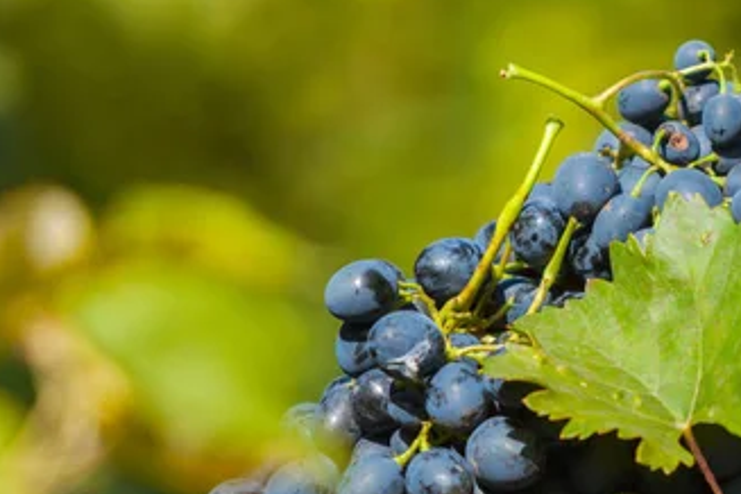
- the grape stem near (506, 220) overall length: 6 cm
